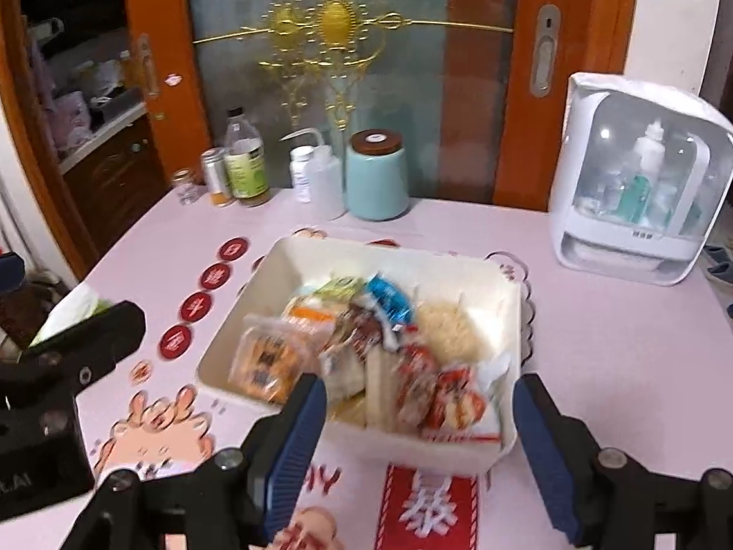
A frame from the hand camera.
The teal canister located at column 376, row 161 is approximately 10.1 cm in width.
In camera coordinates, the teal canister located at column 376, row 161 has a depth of 59.7 cm.
